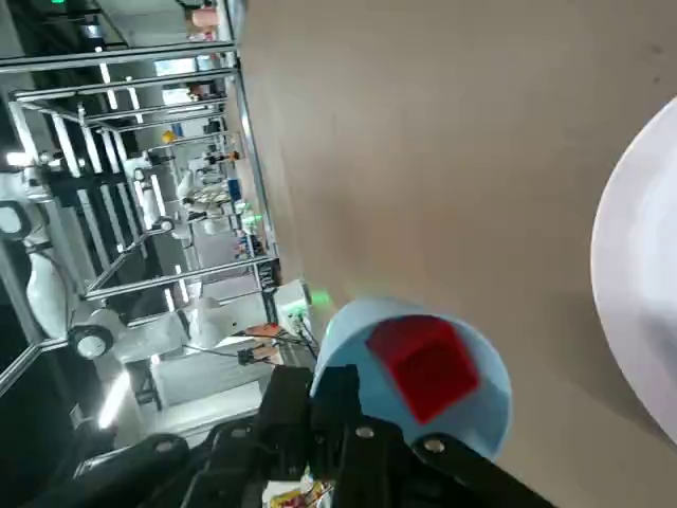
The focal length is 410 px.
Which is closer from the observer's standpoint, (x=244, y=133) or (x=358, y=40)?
(x=358, y=40)

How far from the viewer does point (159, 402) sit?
5.054m

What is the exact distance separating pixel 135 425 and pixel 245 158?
3908 millimetres

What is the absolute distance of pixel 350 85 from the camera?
552 millimetres

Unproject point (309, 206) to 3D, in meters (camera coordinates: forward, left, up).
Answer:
(1.028, 0.081, 0.129)

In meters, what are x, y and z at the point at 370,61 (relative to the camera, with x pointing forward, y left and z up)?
(0.474, -0.034, 0.229)

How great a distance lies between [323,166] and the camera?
2.632 ft

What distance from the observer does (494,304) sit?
342mm

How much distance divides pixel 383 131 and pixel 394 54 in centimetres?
9.0

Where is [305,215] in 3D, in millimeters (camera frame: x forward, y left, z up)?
(1106, 99, 116)

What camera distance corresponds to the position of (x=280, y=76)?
1002 mm

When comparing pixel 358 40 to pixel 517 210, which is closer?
pixel 517 210

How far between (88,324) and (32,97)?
1775mm

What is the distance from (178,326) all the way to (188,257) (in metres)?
4.648

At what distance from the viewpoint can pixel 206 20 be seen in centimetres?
310.1

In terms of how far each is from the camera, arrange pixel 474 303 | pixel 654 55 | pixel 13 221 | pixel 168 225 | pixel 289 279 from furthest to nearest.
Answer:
pixel 168 225, pixel 289 279, pixel 13 221, pixel 474 303, pixel 654 55

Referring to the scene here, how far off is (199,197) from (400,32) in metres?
4.715

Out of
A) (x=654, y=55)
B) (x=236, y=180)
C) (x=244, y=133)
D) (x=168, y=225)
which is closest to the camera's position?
(x=654, y=55)

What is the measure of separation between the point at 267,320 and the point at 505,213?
115.4cm

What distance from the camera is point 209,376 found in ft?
17.070

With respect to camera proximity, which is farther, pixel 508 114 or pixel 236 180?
pixel 236 180

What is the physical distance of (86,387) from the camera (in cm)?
483.2

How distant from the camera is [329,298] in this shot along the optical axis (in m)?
1.038
